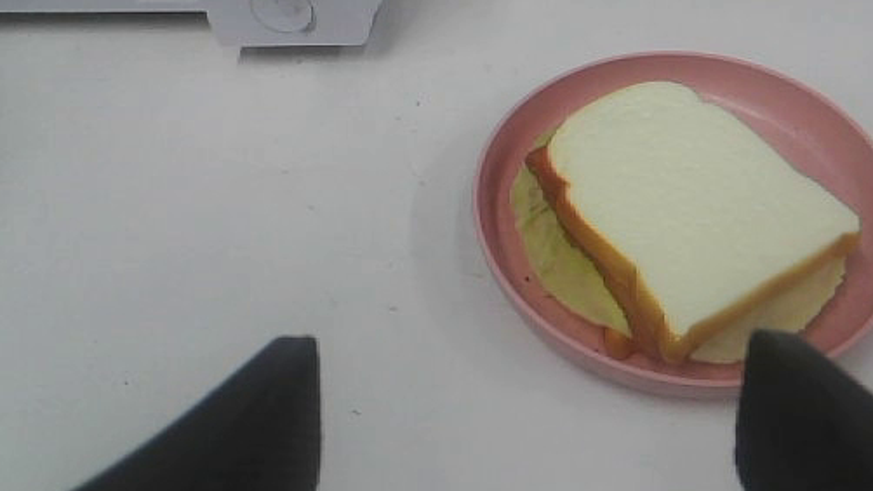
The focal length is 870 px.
lateral gap to the pink plate seen at (800, 124): Right 6.1 inches
the round button seen at (282, 7) fingertip range: 17.1 inches
